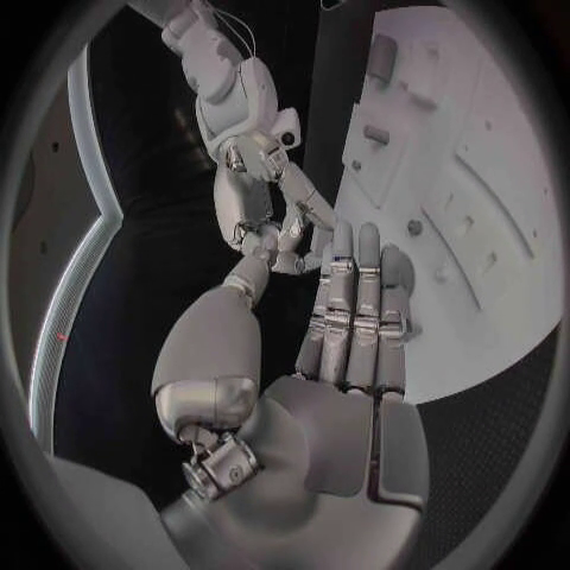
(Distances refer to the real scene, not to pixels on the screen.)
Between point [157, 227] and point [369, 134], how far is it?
132.6 centimetres
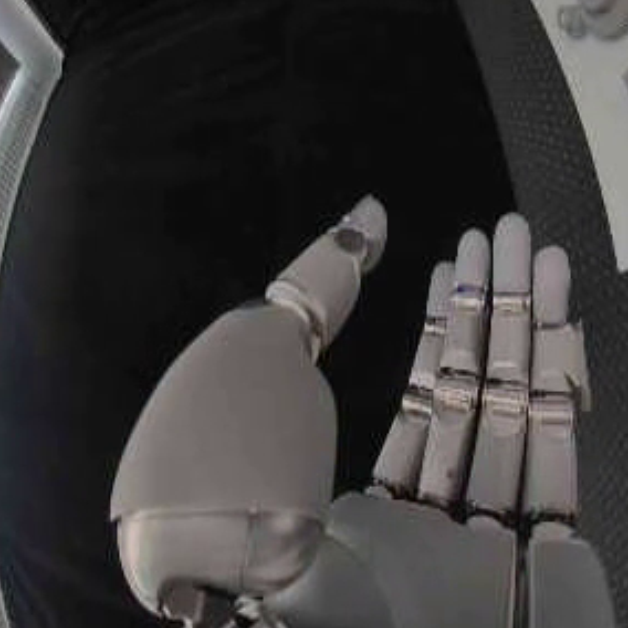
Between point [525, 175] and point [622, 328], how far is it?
18.3 centimetres
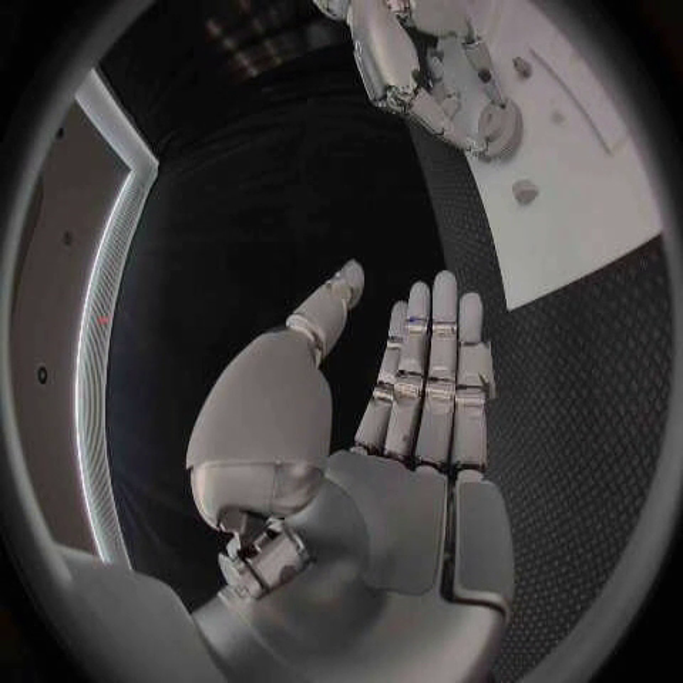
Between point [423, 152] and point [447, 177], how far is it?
12.6 centimetres
